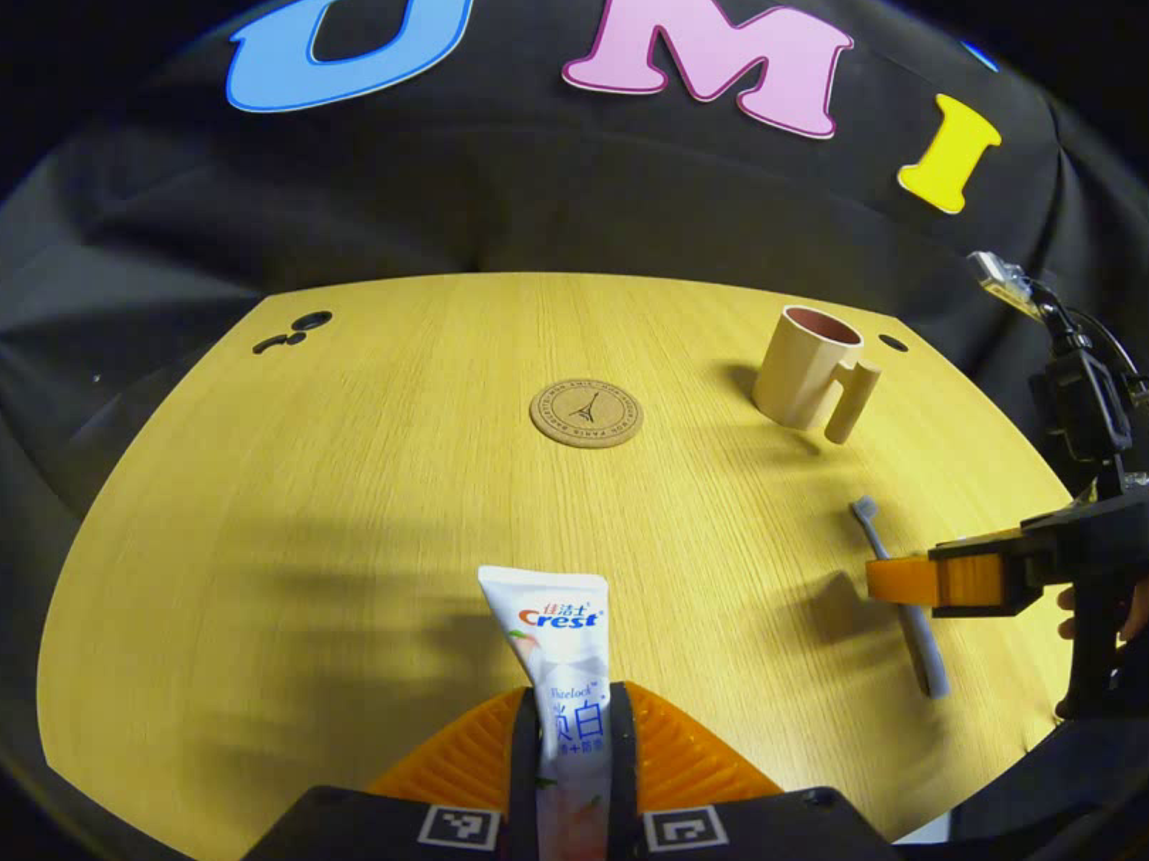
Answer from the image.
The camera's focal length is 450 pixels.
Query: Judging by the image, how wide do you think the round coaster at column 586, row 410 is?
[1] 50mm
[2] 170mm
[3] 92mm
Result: [3]
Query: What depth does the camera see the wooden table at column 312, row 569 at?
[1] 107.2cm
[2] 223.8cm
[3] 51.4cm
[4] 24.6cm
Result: [4]
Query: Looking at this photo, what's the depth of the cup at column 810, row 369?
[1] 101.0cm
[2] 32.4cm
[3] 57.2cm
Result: [2]
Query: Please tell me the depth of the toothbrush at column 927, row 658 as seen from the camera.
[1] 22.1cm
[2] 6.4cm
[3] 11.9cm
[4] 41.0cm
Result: [1]
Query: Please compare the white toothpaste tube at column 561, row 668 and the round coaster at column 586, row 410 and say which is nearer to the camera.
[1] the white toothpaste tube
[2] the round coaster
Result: [1]
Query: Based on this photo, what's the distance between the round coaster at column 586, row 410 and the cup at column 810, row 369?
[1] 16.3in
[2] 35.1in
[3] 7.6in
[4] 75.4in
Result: [3]
